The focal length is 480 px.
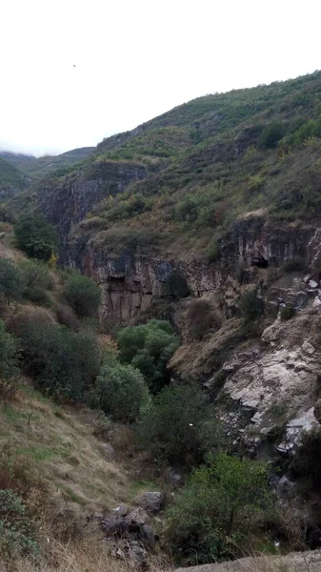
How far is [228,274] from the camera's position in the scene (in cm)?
2295

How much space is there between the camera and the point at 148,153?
2251 inches

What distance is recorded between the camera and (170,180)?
131 ft

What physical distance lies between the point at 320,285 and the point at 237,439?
6.20 m

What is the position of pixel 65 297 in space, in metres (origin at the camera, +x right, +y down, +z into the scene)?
(-4.63, 0.58, 23.27)

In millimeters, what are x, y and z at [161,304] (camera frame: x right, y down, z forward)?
(54, 1052, 27094)

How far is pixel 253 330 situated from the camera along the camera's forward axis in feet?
56.7

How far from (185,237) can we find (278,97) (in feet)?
108

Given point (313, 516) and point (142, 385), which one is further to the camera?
point (142, 385)

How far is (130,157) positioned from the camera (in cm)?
5459

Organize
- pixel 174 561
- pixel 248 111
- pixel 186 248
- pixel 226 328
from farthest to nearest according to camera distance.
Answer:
pixel 248 111 > pixel 186 248 > pixel 226 328 > pixel 174 561

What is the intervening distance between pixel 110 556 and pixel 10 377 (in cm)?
666

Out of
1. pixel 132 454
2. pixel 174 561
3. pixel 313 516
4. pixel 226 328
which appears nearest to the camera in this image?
pixel 174 561

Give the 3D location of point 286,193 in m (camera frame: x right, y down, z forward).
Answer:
(5.95, -4.39, 22.62)

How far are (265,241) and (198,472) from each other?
14.1m

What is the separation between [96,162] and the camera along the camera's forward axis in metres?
54.4

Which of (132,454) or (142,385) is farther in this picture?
(142,385)

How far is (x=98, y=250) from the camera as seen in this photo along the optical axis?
31.5 m

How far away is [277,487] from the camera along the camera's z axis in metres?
10.5

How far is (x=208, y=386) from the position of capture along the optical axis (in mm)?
16531

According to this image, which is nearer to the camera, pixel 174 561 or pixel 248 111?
pixel 174 561

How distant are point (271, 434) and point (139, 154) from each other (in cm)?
4771

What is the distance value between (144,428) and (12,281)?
858cm
